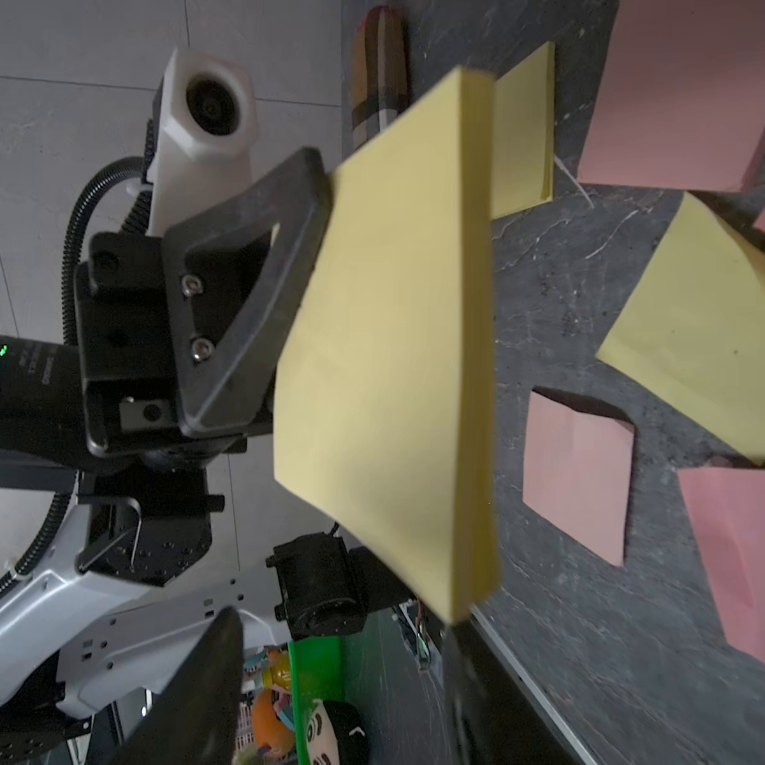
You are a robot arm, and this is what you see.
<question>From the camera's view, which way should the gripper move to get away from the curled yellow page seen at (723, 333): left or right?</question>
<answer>left</answer>
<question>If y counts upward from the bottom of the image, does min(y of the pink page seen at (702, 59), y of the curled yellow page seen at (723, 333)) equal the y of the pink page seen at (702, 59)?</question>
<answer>no</answer>
